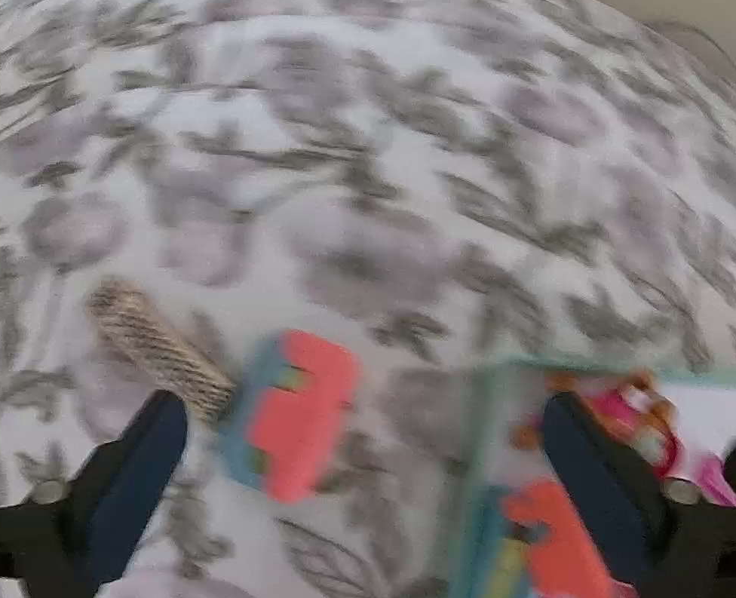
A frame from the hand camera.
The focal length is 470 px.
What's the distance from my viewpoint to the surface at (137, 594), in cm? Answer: 17
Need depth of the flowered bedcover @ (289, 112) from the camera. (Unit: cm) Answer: 24
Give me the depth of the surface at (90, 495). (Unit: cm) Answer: 7
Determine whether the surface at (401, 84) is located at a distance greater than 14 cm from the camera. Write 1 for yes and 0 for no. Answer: 1
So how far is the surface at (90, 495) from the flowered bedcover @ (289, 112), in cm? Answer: 22
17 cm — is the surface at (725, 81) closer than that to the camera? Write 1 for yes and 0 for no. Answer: 0
